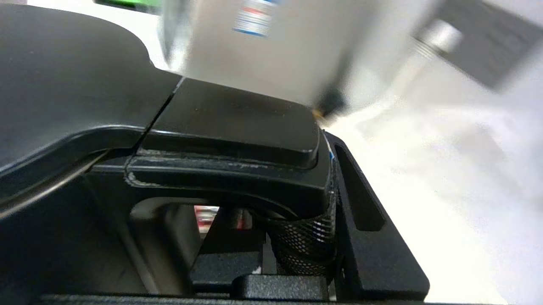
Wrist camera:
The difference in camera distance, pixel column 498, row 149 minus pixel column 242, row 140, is 35.2 centimetres.
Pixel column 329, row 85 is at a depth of 66.7 centimetres.
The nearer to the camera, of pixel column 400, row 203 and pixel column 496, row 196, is pixel column 496, row 196.
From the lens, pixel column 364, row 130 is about 62.5 centimetres away.
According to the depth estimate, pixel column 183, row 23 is 40.9 centimetres from the camera.
